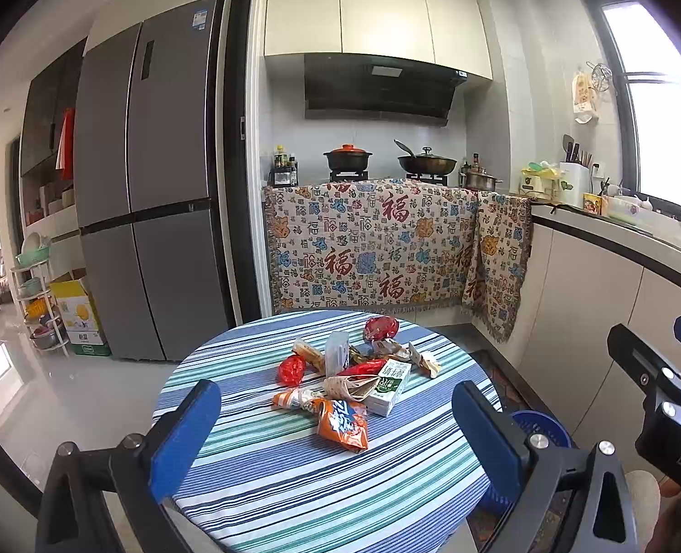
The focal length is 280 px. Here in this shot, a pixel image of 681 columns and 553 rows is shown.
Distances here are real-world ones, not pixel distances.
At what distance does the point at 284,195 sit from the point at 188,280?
1.924 feet

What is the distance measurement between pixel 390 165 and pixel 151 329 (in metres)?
1.74

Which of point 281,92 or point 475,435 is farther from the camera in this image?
point 281,92

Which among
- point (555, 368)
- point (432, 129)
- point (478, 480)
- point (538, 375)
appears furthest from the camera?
point (432, 129)

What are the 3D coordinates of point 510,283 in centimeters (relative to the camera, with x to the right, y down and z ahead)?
(73.3, 2.1, 103.7)

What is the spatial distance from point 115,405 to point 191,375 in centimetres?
102.8

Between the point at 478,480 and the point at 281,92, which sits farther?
the point at 281,92

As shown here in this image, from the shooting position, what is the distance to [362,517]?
25.1cm

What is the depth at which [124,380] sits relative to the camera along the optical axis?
3.720 feet

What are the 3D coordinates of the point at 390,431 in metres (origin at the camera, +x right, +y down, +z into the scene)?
(0.082, 0.249, 0.395)

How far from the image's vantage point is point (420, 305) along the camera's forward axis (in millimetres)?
1355

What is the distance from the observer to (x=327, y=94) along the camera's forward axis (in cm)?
141.5

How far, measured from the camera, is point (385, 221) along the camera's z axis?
3.904 ft

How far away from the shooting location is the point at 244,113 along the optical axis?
944 mm

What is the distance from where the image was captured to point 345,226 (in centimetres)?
118.4

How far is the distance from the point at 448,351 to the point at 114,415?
58.05 inches

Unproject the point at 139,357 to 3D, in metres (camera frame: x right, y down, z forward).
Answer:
(-1.177, 0.454, 1.262)

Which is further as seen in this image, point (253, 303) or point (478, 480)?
point (253, 303)

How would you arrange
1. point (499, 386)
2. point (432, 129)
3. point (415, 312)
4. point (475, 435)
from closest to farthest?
point (475, 435)
point (499, 386)
point (415, 312)
point (432, 129)

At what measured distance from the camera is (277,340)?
2.176 feet

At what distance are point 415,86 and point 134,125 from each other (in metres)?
1.55

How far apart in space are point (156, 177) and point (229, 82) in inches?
20.61

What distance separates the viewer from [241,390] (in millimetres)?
482
